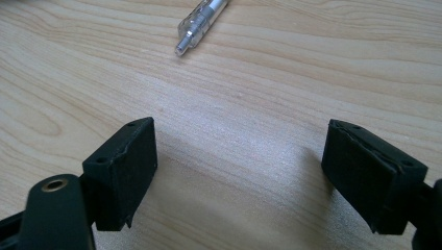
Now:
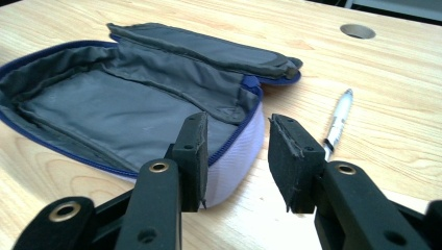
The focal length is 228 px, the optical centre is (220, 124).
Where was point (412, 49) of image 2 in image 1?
out of view
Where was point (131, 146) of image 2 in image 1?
out of view
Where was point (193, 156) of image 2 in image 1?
on the gripper
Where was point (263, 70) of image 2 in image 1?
out of view
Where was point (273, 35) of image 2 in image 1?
out of view
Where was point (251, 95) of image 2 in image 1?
out of view
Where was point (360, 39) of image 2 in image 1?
out of view
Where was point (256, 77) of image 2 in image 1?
out of view
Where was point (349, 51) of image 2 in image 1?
out of view
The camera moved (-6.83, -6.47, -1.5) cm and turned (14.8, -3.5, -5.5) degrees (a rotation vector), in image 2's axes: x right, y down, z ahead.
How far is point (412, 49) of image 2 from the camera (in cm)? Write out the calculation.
Same point in image 1: out of view, so can't triangulate
Depth: about 30.3 cm
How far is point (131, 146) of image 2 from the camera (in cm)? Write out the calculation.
Same point in image 1: out of view, so can't triangulate
Depth: about 17.8 cm
